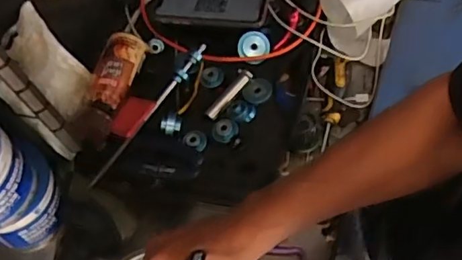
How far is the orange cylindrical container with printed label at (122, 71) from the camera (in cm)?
67.0
